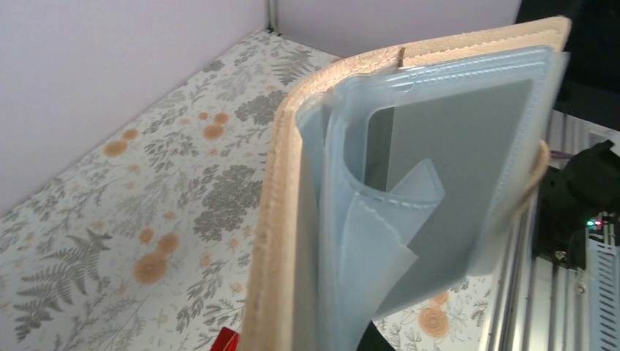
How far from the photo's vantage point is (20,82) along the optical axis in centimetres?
44.6

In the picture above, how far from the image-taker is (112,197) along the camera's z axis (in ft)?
1.715

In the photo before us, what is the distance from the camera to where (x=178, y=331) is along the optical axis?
1.321 feet

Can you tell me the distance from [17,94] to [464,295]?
0.699 metres

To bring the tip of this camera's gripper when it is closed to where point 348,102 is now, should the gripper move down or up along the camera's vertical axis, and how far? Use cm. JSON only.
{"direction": "up", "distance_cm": 5.0}

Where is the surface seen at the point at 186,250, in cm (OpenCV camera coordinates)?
(-18.6, 11.3, 47.1)

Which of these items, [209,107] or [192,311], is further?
[209,107]

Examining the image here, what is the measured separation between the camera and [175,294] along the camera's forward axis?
16.97 inches

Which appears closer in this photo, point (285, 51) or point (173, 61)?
point (173, 61)

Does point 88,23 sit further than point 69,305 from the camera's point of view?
Yes

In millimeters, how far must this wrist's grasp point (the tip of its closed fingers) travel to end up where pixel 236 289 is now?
380

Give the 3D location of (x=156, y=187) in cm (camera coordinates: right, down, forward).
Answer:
(-26.4, 2.2, 53.8)

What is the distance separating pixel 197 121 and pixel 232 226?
0.260 m

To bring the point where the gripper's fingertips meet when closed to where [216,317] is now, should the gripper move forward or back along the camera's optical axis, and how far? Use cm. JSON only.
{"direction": "forward", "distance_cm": 32.0}

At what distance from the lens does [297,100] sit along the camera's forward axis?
62mm

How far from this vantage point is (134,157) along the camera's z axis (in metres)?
0.577

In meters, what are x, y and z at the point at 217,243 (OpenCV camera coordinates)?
(-0.142, 0.105, 0.480)

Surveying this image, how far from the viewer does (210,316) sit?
415mm

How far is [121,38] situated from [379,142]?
0.631 meters

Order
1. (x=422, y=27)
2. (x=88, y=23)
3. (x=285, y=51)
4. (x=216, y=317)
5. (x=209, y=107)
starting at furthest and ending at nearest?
(x=285, y=51), (x=422, y=27), (x=209, y=107), (x=88, y=23), (x=216, y=317)

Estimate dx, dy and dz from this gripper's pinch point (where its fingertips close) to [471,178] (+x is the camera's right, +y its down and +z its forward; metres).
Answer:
(0.050, -0.033, 0.007)

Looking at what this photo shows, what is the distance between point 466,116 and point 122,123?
2.246 feet

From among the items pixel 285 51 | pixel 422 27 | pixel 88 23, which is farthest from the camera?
pixel 285 51

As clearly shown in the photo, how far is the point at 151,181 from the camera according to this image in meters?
0.545

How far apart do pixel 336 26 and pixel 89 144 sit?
24.80 inches

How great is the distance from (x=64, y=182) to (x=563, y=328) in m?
0.793

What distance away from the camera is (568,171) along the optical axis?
458 millimetres
